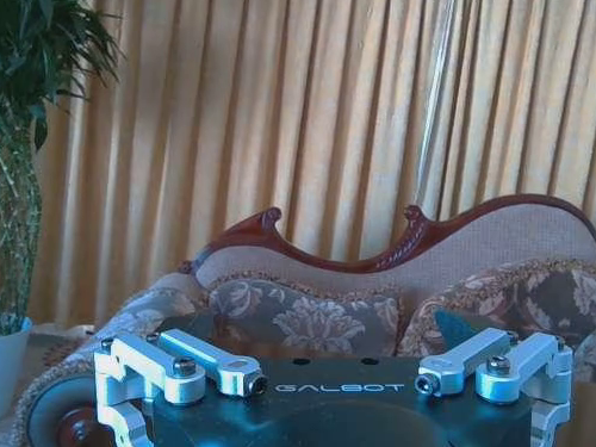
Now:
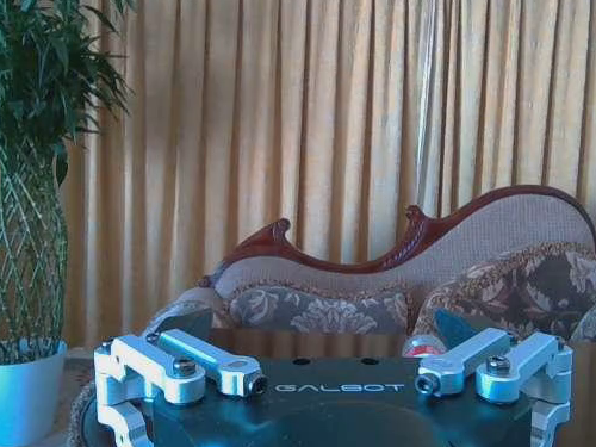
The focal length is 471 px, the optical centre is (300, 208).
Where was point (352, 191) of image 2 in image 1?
[349, 184]
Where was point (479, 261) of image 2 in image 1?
[479, 271]
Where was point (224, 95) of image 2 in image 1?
[223, 71]
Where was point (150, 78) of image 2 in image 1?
[146, 45]
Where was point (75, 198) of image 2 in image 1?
[56, 166]
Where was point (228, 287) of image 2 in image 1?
[209, 276]
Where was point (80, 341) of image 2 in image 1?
[49, 318]
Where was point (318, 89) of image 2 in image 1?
[324, 74]
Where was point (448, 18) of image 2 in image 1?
[467, 11]
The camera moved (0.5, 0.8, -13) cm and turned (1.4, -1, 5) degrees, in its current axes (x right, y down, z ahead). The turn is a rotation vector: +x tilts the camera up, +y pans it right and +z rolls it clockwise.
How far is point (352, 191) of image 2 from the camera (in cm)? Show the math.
Same point in image 1: (349, 184)
Lens distortion: small
With the camera's turn undone = (349, 184) rotated by (-1.4, 1, -5) degrees = (355, 191)
Shift in x = 355 − 352 = 3 px, too small to triangulate
Estimated depth ≈ 253.7 cm
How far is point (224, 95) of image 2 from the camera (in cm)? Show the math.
Same point in image 1: (223, 71)
Lens distortion: small
With the camera's turn undone = (223, 71) rotated by (-1.4, 1, -5) degrees = (221, 91)
Shift in y = 91 − 95 = -4 px, too small to triangulate
Estimated depth ≈ 251.0 cm
